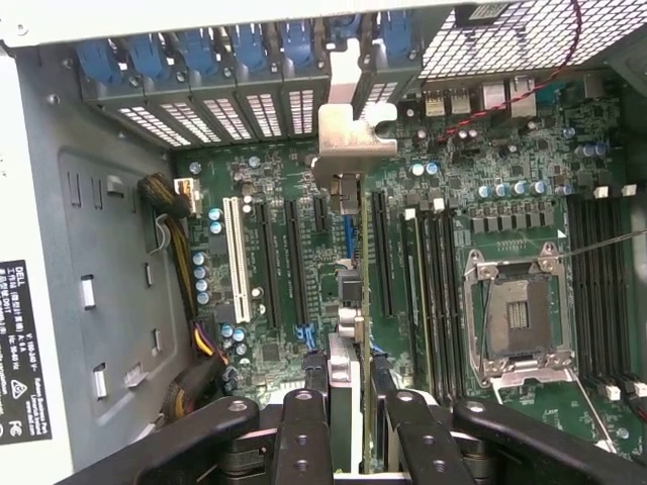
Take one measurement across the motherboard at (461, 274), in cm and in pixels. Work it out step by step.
Physical size ~ 31.4 cm
Edge pixels: (195, 283), (627, 269)
Size in pixels = sqrt((627 - 195)**2 + (283 - 269)**2) = 432 px
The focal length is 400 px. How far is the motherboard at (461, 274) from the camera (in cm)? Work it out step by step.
Depth = focal length * physical size / size in pixels = 400 * 31.4 / 432 = 29.1 cm
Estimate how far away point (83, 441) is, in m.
0.151
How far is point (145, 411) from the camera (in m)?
0.203
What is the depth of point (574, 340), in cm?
29.3
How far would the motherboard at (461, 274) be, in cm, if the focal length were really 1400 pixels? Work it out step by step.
Depth = focal length * physical size / size in pixels = 1400 * 31.4 / 432 = 101.8 cm
